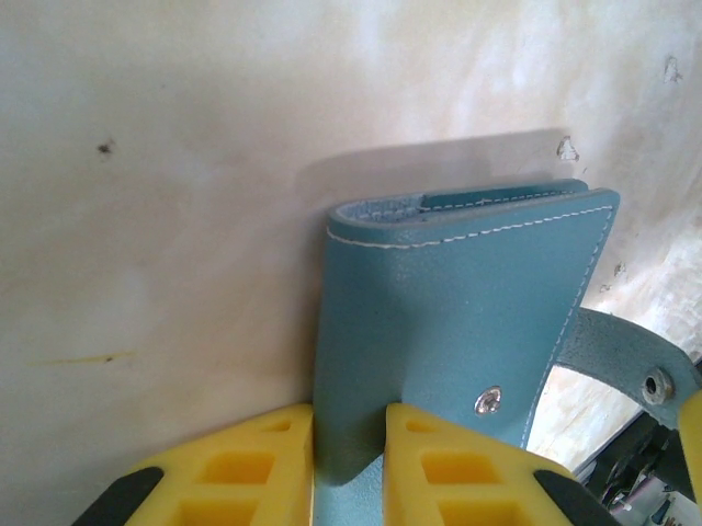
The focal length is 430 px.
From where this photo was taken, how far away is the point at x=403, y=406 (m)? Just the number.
0.088

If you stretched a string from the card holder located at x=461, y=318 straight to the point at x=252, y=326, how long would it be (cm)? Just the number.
4.0

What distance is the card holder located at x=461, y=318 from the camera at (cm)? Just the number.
8.4

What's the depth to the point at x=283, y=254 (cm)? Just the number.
7.2

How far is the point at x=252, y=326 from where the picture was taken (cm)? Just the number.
7.4

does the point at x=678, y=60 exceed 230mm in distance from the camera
no

